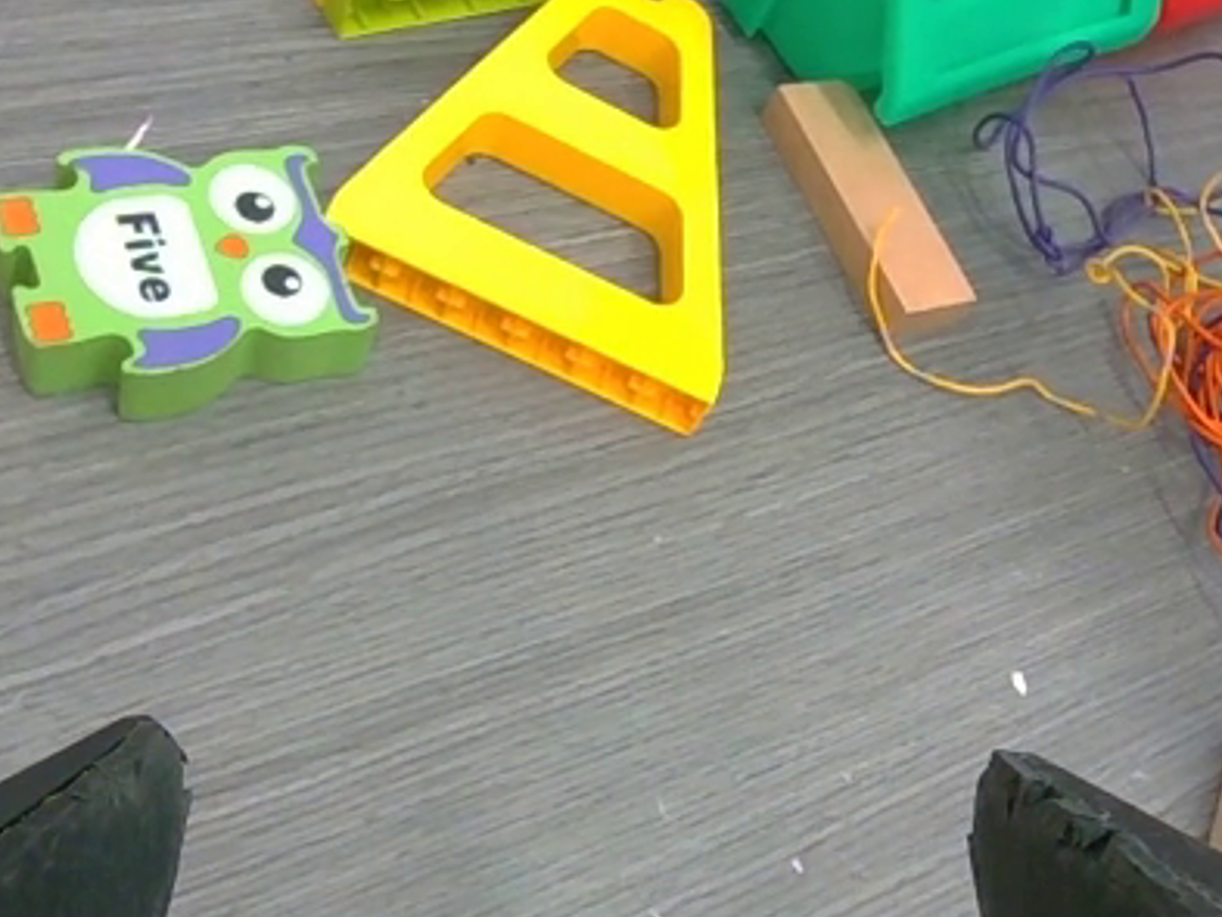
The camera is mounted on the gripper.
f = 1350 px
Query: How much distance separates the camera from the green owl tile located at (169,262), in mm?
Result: 269 millimeters.
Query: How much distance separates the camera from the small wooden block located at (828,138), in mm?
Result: 358 millimeters.
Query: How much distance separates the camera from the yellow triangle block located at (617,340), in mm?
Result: 303 millimeters.
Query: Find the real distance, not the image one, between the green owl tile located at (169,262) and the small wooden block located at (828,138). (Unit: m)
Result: 0.181 meters.
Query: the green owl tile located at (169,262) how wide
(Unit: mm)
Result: 68 millimeters.
